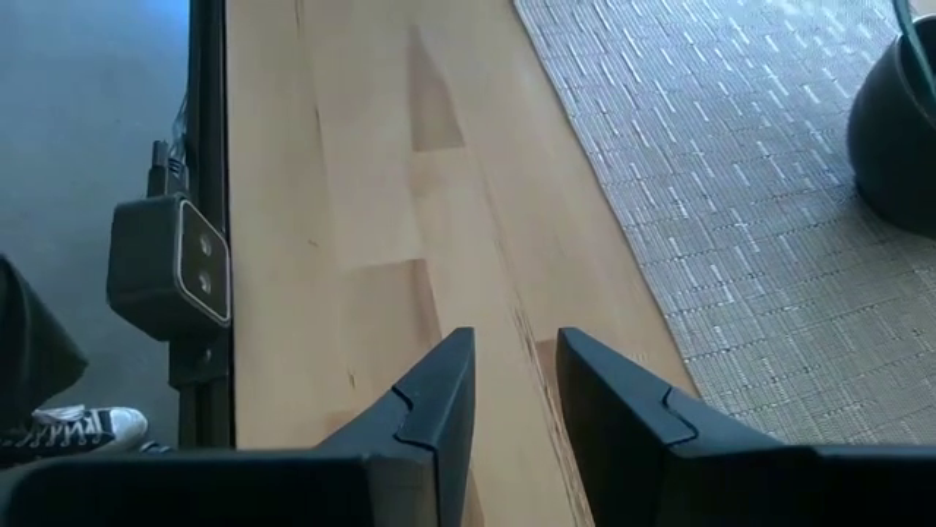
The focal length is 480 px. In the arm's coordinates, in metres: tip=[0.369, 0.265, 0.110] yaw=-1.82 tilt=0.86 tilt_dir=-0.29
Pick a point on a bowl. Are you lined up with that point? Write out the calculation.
Bowl: at (900, 125)
Spot straight below the gripper: (482, 432)
Error right in the picture ≈ 0.214 m
Error up in the picture ≈ 0.147 m
Picture right, in the arm's axes = (cos(yaw), sin(yaw)) = (cos(-1.82), sin(-1.82)) = (-0.247, -0.969)
Picture up, in the arm's axes = (-sin(yaw), cos(yaw)) = (0.969, -0.247)
Move = error right * picture right + error up * picture up = 0.214 * (-0.247, -0.969) + 0.147 * (0.969, -0.247) = (0.090, -0.244) m
Goal = tip + move = (0.369, 0.265) + (0.090, -0.244) = (0.459, 0.021) m
Distance to move = sqrt(0.090^2 + (-0.244)^2) = 0.260 m
Lined up (within 0.02 m)? 0.260 >= 0.02, so no
